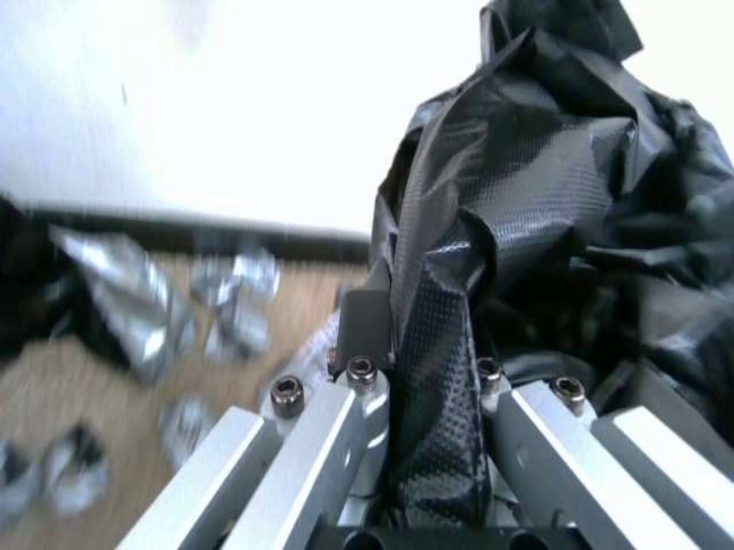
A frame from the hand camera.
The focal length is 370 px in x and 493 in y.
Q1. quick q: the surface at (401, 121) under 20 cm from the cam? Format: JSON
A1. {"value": false}

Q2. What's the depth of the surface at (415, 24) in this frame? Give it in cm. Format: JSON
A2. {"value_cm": 37.1}

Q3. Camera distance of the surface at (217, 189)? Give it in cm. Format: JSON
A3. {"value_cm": 43.2}

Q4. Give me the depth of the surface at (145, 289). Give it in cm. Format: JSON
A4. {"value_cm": 33.4}

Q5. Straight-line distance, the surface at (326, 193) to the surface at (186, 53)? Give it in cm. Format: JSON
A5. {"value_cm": 19.4}

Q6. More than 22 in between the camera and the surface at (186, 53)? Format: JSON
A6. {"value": false}

